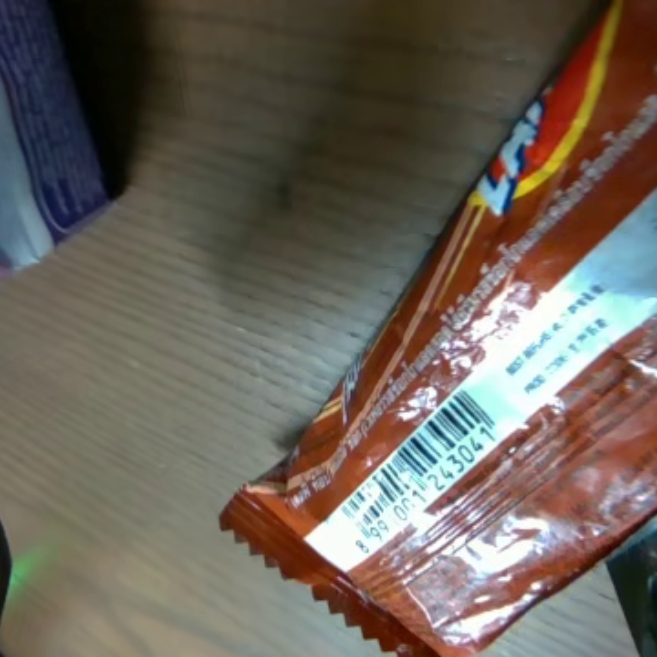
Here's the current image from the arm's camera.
[request] In order to align with the snack wrapper @ column 630, row 322, should the arm translate left or right?
[reply] right
[request] Report the depth value at the snack wrapper @ column 630, row 322. I need it in millimeters.
[reply] 74 mm
[request] Need the vertical delta between the gripper's pointing axis and the snack wrapper @ column 630, row 322 in gripper coordinates. I need it in millimeters.
[reply] 41 mm up
